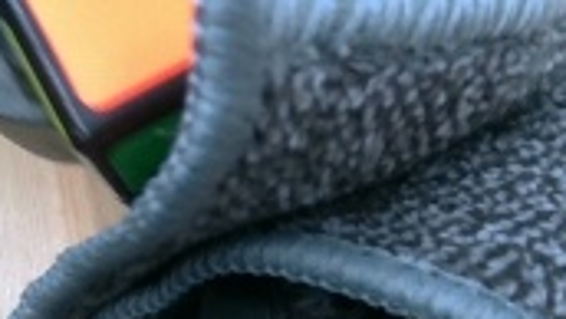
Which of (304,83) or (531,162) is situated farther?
(531,162)

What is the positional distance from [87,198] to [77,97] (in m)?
0.119

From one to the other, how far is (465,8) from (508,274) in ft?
0.095

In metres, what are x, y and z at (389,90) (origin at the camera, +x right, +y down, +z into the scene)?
(0.011, -0.007, 0.073)

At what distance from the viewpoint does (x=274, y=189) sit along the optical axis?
7.3 cm

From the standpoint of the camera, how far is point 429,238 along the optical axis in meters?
0.081

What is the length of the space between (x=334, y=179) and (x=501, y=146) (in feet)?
0.084

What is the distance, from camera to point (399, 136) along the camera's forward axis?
0.258 ft

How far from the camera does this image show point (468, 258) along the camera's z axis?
0.080 metres

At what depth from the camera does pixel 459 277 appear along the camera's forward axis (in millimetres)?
78

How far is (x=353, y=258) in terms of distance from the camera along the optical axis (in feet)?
0.258

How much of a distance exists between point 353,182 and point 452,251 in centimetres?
1.3

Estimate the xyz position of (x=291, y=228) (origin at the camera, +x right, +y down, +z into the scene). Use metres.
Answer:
(0.001, 0.008, 0.081)

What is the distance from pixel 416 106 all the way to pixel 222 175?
0.022m

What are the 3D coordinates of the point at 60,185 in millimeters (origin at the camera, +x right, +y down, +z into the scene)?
(-64, 8, 202)

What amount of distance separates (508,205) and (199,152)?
0.039 metres

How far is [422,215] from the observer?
0.272ft

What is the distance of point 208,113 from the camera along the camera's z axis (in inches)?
2.51

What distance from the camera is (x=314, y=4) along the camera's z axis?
66 mm
